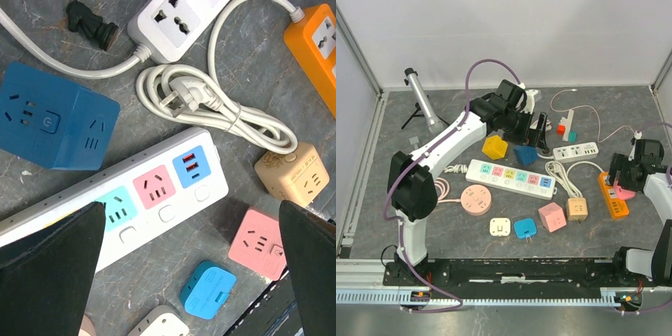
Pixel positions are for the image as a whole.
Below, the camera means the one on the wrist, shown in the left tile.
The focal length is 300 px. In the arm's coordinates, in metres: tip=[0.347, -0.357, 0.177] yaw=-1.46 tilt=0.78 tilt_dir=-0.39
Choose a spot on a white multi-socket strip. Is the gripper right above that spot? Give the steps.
White multi-socket strip: at (215, 182)
Going straight down, the gripper lands at: (119, 155)
Offset right in the picture ~ 0.092 m
Offset up in the picture ~ -0.031 m
Picture right, in the arm's axes = (cos(yaw), sin(yaw)) = (cos(-1.46), sin(-1.46)) = (0.111, -0.994)
Picture up, in the arm's axes = (-sin(yaw), cos(yaw)) = (0.994, 0.111)
Move = offset right * picture right + offset up * picture up = 0.092 * (0.111, -0.994) + (-0.031) * (0.994, 0.111) = (-0.021, -0.095) m
Target = tip + move = (0.347, -0.357) + (-0.021, -0.095) = (0.326, -0.452) m
Distance to move = sqrt((-0.021)**2 + (-0.095)**2) = 0.097 m
Lined up (within 0.02 m)? 0.097 >= 0.02, so no
